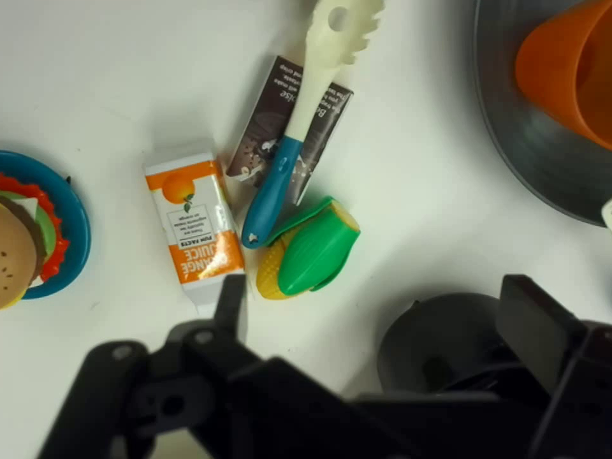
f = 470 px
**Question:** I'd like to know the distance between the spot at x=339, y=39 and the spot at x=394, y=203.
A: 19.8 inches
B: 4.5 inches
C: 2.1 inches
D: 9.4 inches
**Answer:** B

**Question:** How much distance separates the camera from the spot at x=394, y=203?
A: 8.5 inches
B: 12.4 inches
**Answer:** B

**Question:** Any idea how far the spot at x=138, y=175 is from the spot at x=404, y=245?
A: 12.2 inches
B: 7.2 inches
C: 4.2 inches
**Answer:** B

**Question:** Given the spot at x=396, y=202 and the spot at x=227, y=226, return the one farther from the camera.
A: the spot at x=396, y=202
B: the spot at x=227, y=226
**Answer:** A

